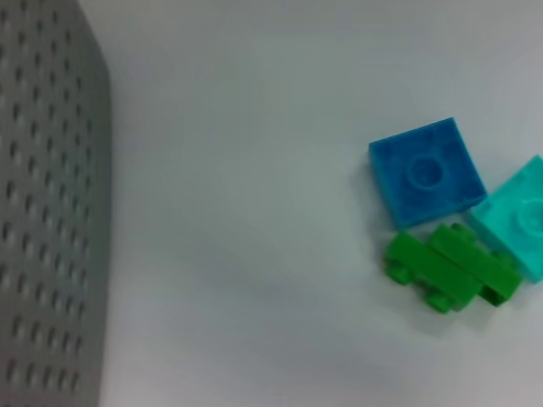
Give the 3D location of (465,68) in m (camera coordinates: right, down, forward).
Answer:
(0.073, -0.051, 0.258)

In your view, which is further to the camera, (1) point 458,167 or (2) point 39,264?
(1) point 458,167

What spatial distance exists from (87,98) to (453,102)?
132mm

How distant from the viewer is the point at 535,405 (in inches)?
8.58

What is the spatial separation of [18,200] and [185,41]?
12.8cm

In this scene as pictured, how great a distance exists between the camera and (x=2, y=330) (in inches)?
5.89

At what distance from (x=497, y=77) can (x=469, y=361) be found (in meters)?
0.106

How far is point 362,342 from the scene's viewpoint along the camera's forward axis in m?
0.227

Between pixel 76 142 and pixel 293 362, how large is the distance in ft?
0.331

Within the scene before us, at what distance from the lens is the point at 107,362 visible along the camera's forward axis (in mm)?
229

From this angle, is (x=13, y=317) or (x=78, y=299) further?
(x=78, y=299)

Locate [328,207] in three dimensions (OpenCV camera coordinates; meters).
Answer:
(0.021, 0.001, 0.243)

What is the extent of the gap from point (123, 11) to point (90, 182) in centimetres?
9.3

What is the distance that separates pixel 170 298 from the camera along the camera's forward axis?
236 millimetres

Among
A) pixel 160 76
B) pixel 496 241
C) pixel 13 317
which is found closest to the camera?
pixel 13 317

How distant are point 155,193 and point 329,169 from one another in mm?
65

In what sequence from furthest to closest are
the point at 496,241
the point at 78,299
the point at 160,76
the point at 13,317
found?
the point at 160,76, the point at 496,241, the point at 78,299, the point at 13,317

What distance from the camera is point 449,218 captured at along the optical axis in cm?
23.9

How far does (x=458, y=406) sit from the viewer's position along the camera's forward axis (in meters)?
0.219

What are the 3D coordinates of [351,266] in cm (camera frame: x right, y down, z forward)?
(2.8, 2.2, 23.5)

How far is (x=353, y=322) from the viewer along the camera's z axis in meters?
0.229

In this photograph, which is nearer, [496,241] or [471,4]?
[496,241]

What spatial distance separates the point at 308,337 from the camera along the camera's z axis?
0.750ft
